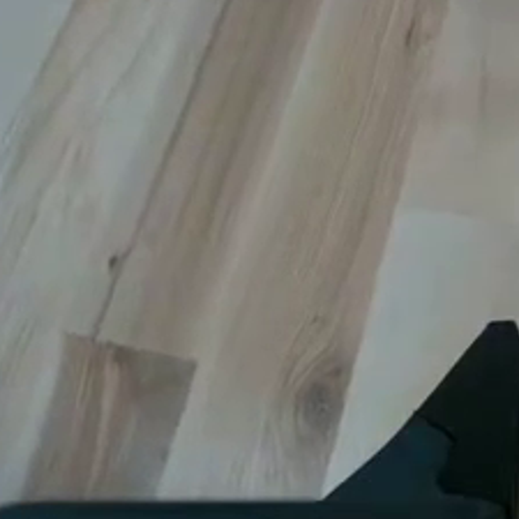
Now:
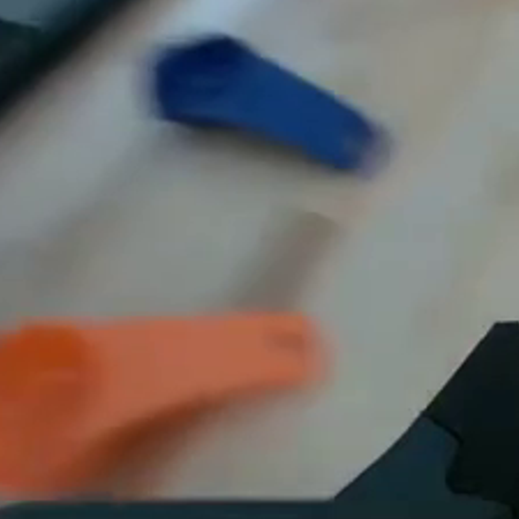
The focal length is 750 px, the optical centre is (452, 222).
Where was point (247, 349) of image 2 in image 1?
out of view
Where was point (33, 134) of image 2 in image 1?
out of view
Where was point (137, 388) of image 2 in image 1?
out of view
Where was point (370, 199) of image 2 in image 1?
out of view
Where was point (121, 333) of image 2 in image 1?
out of view
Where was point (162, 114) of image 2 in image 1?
out of view
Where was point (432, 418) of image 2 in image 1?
on the gripper
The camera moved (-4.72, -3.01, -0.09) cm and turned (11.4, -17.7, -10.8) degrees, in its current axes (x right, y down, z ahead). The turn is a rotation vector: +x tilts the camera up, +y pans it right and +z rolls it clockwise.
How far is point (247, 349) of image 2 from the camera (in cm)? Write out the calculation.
Match in image 1: out of view, so can't triangulate
Estimated depth ≈ 26.5 cm
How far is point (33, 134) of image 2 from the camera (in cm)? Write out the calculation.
Match in image 1: out of view, so can't triangulate
Estimated depth ≈ 38.7 cm
